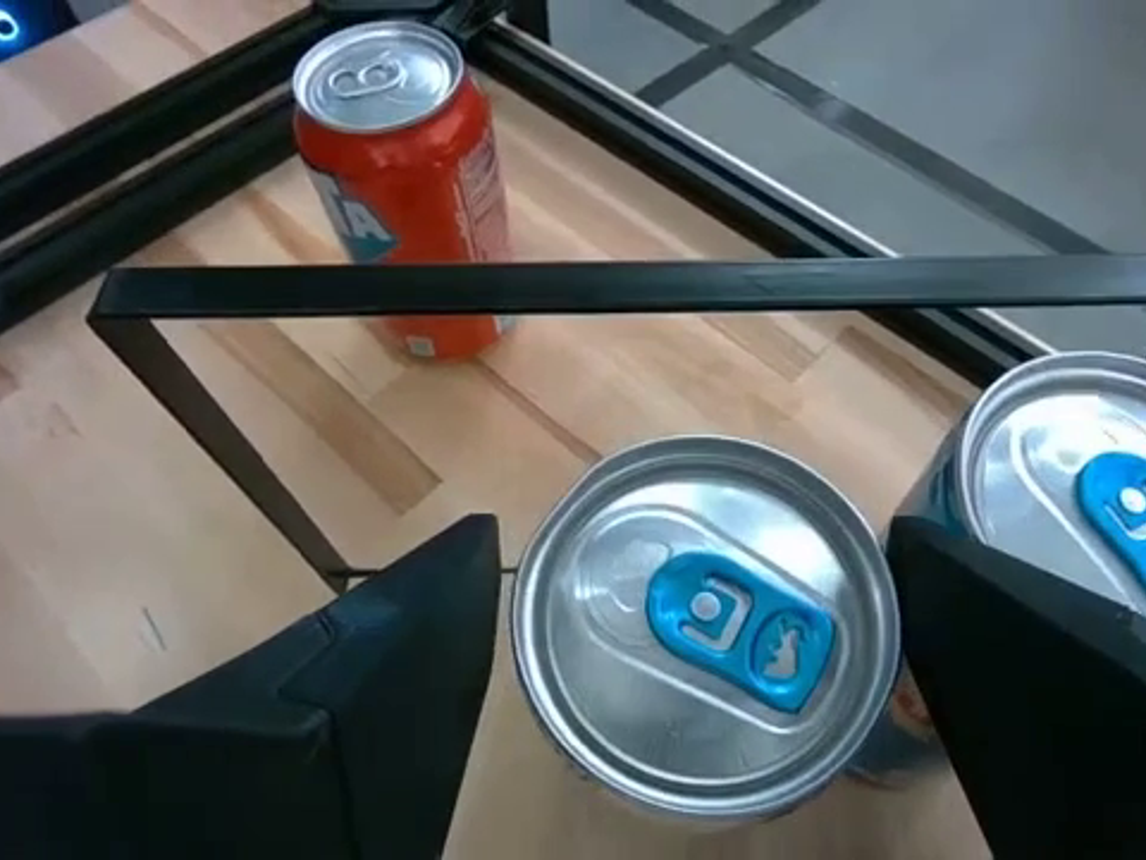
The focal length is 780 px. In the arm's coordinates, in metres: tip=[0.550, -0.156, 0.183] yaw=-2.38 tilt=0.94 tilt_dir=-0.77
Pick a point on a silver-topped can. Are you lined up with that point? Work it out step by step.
Silver-topped can: at (703, 627)
Where the gripper would land if lowered straight down: (715, 557)
Gap right in the picture ≈ -0.003 m
Gap up in the picture ≈ -0.011 m
Picture right, in the arm's axes = (cos(yaw), sin(yaw)) = (cos(-2.38), sin(-2.38)) = (-0.724, -0.690)
Picture up, in the arm's axes = (-sin(yaw), cos(yaw)) = (0.690, -0.724)
Move = gap right × picture right + gap up × picture up = -0.003 × (-0.724, -0.690) + (-0.011) × (0.690, -0.724) = (-0.005, 0.010) m
Goal = tip + move = (0.550, -0.156) + (-0.005, 0.010) = (0.545, -0.146) m
Distance to move = √((-0.005)² + 0.010²) = 0.011 m
Lined up (within 0.02 m)? 0.011 < 0.02, so yes
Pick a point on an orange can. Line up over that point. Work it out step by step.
Orange can: at (409, 194)
Where the gripper would land if lowered straight down: (715, 557)
Gap right in the picture ≈ -0.091 m
Gap up in the picture ≈ 0.159 m
Picture right, in the arm's axes = (cos(yaw), sin(yaw)) = (cos(-2.38), sin(-2.38)) = (-0.724, -0.690)
Picture up, in the arm's axes = (-sin(yaw), cos(yaw)) = (0.690, -0.724)
Move = gap right × picture right + gap up × picture up = -0.091 × (-0.724, -0.690) + 0.159 × (0.690, -0.724) = (0.176, -0.052) m
Goal = tip + move = (0.550, -0.156) + (0.176, -0.052) = (0.726, -0.208) m
Distance to move = √(0.176² + (-0.052)²) = 0.184 m
Lined up before moving (within 0.02 m)? 0.184 ≥ 0.02, so no
